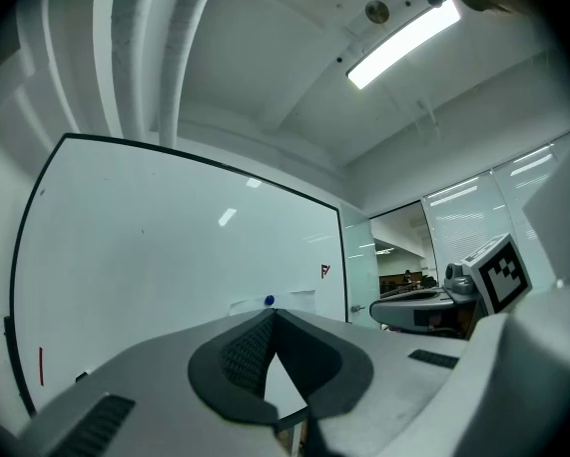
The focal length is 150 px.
From this vantage point, how far off is point (366, 275)? Give it in feet. Return JSON.
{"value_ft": 6.8}
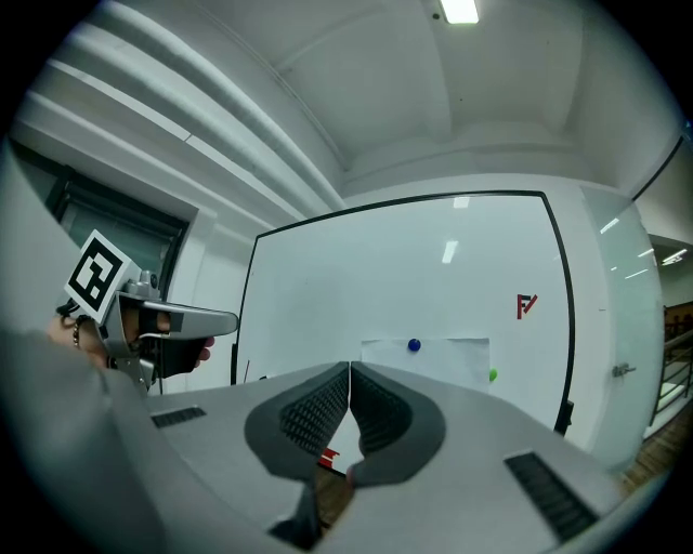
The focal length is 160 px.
From this vantage point, how far off is point (239, 179)? Give it in feet. Return JSON.
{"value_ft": 2.4}
